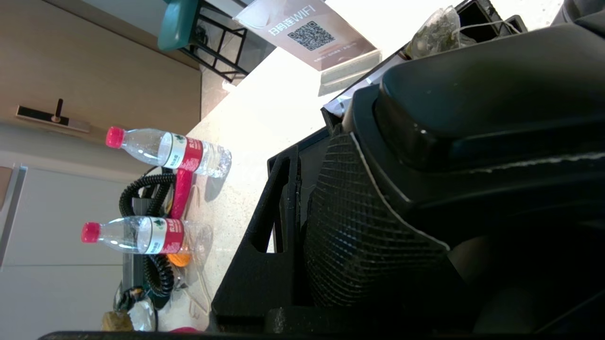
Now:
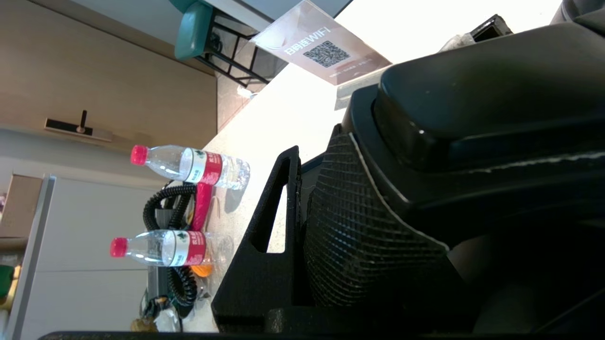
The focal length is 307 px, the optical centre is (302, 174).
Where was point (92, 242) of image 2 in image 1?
[65, 235]
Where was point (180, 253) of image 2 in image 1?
[157, 240]
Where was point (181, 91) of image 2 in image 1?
[164, 84]
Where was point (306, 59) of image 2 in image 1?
[290, 40]
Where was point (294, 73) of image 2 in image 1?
[279, 60]
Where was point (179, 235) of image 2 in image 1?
[156, 222]
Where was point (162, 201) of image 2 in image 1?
[140, 190]
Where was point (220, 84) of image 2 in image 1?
[205, 78]
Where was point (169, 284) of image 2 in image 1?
[145, 275]
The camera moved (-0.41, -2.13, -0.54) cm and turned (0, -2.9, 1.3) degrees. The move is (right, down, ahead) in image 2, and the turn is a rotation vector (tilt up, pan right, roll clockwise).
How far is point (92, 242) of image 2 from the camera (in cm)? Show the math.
Match in image 1: (65, 235)
Lens distortion: small
With the camera's turn undone = (65, 235) rotated by (0, 2.9, -1.3) degrees = (90, 238)
Parallax in y = 238 - 242 = -4 px, too small to triangulate
Depth ≈ 164.5 cm
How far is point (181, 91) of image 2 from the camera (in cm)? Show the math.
Match in image 1: (164, 84)
Lens distortion: small
With the camera's turn undone = (164, 84) rotated by (0, 2.9, -1.3) degrees = (180, 89)
Parallax in y = 89 - 91 = -2 px, too small to triangulate
Depth ≈ 257.7 cm
